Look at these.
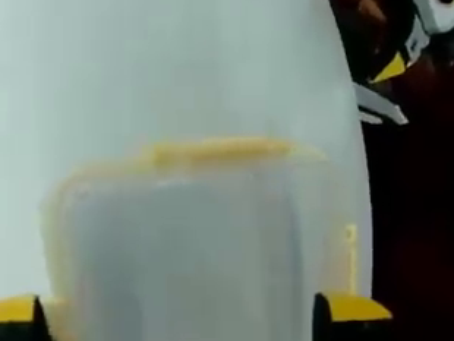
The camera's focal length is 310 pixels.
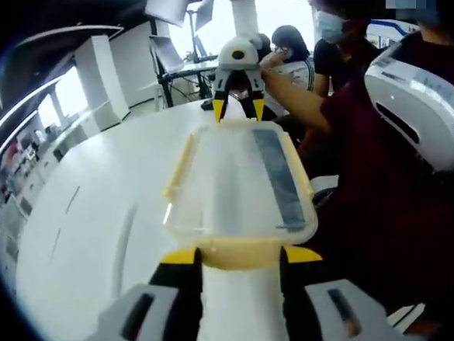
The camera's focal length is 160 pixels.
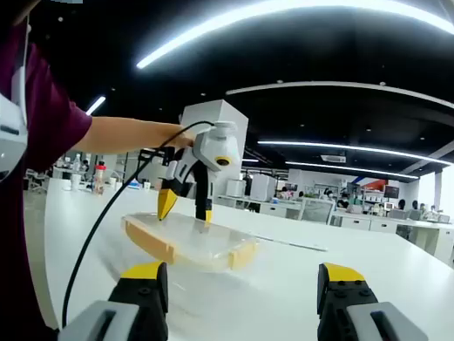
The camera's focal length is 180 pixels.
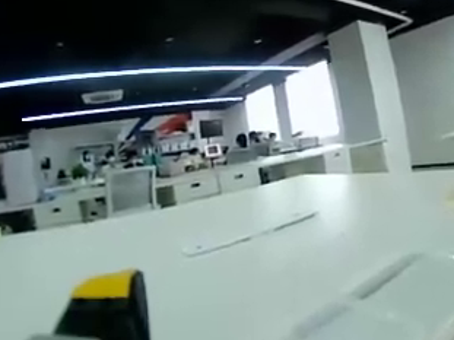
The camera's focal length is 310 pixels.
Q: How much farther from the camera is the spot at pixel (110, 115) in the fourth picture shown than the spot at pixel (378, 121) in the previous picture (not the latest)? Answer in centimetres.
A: 443.8 centimeters
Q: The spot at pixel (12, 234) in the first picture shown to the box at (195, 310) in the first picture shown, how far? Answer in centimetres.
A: 12.5 centimeters
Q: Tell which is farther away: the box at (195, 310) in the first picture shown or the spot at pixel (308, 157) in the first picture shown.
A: The spot at pixel (308, 157) in the first picture shown
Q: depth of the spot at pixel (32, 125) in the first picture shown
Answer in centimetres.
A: 14.9 centimeters
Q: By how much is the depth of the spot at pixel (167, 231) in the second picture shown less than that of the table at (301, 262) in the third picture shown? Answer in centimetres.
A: 13.5 centimeters
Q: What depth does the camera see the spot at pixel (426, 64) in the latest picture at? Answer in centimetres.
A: 433.2 centimeters
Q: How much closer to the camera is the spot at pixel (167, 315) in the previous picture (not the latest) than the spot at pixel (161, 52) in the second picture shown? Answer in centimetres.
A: 49.4 centimeters
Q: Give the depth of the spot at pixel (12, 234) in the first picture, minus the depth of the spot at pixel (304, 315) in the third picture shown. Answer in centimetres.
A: -2.9 centimeters
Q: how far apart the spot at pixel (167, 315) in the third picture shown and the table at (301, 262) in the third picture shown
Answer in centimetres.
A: 33.9 centimeters
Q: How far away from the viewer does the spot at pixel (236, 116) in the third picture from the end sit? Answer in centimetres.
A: 48.8 centimeters
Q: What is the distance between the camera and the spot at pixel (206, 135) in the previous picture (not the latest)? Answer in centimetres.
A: 31.5 centimeters
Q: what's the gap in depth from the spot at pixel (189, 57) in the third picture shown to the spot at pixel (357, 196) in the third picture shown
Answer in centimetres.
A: 214.3 centimeters
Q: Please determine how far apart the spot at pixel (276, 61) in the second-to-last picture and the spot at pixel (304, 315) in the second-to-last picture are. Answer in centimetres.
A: 292.5 centimeters
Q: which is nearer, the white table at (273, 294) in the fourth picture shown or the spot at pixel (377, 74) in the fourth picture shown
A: The white table at (273, 294) in the fourth picture shown
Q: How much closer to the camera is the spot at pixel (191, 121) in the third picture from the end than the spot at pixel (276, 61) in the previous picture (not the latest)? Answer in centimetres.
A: 183.1 centimeters
